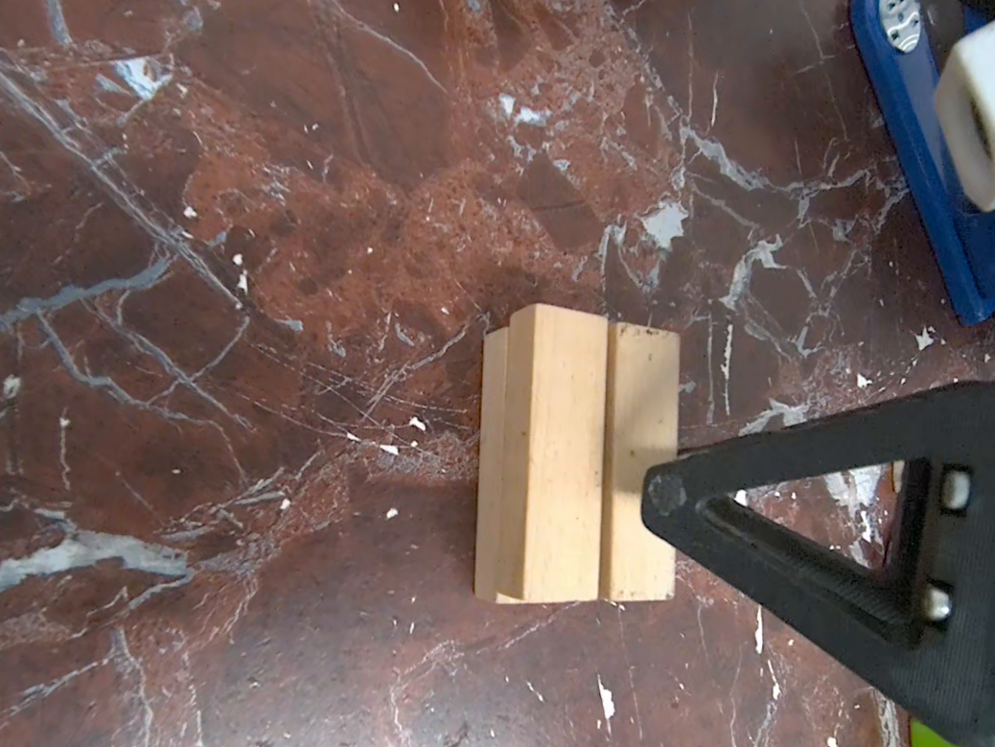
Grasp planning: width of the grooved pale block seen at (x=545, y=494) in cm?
3 centimetres
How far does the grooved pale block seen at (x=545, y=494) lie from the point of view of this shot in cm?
17 centimetres
